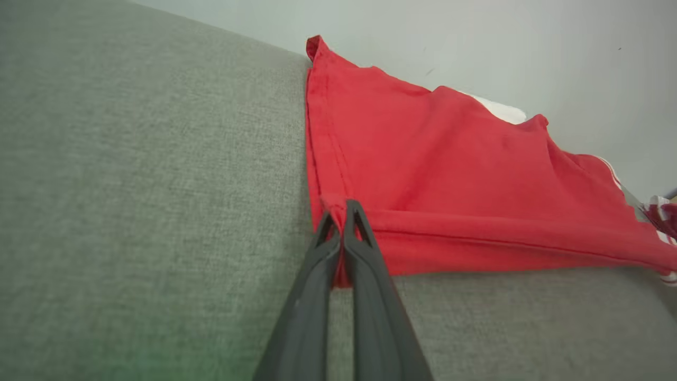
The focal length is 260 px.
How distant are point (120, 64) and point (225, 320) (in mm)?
171

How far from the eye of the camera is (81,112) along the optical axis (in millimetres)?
117

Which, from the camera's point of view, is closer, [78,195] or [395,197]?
[78,195]

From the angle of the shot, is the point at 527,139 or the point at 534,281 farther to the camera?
the point at 527,139

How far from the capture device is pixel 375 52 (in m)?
0.461

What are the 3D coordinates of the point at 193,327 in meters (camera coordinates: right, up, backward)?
(-0.048, -0.041, -0.083)

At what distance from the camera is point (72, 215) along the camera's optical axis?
0.088 meters

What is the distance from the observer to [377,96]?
9.72 inches

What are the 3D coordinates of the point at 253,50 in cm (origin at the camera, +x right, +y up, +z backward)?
(-7.9, 14.2, -23.2)

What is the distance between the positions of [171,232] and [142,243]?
10 millimetres

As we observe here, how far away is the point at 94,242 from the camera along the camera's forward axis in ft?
0.284

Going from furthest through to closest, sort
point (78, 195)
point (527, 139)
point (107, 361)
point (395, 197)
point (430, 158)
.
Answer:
1. point (527, 139)
2. point (430, 158)
3. point (395, 197)
4. point (78, 195)
5. point (107, 361)

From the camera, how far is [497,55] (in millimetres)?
484

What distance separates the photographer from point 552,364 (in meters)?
0.128

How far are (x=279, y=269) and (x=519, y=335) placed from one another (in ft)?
0.427

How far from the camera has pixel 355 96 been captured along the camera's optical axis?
23.2cm

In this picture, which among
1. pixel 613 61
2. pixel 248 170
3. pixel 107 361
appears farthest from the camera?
pixel 613 61

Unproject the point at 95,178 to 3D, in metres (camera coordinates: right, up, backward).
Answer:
(-0.099, 0.010, -0.100)

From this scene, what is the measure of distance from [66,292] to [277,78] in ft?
0.626

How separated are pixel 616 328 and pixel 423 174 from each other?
0.173m

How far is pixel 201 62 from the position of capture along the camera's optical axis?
18.5 centimetres

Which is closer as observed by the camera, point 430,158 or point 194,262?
point 194,262

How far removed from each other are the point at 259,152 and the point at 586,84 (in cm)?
76.2
